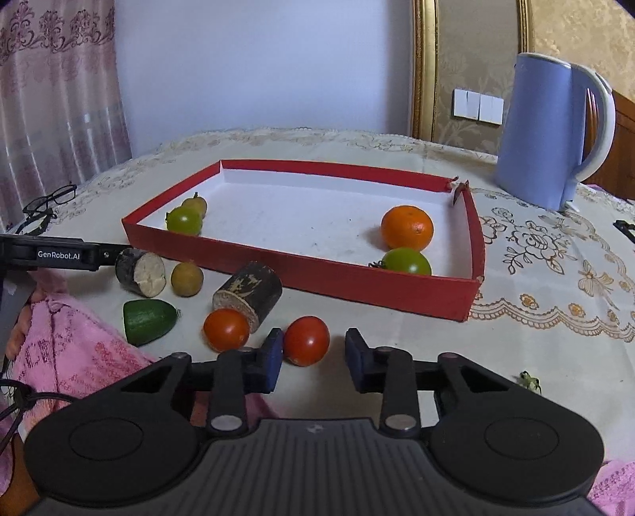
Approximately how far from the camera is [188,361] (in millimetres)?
84

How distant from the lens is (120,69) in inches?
35.71

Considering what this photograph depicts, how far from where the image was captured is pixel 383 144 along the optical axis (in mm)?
570

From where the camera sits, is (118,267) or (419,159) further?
(419,159)

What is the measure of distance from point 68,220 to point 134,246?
245 mm

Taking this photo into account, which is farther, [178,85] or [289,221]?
[178,85]

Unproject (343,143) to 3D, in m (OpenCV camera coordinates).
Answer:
(0.056, -0.242, 0.556)

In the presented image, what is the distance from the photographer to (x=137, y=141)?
1.120 m

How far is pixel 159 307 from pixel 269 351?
0.353 feet

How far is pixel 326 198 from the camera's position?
33.8 centimetres

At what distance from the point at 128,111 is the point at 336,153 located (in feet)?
3.793

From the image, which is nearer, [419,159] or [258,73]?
[419,159]

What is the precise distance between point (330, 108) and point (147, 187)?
730 millimetres

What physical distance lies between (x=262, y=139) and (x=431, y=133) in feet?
1.762

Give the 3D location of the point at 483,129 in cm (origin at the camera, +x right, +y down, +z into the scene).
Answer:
(54.6, -43.8, 77.4)

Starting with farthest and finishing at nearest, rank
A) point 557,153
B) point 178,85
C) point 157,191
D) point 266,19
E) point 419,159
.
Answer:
point 178,85, point 266,19, point 419,159, point 157,191, point 557,153

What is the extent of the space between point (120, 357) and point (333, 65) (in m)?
1.026

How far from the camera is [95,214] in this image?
362mm

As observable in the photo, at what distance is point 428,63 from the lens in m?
0.692

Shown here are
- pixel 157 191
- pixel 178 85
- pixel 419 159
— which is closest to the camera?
pixel 157 191

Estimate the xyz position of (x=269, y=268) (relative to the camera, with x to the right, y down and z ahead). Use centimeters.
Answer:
(-2.9, 0.2, 19.1)

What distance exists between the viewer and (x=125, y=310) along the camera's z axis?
0.162 m

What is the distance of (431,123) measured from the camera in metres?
0.802
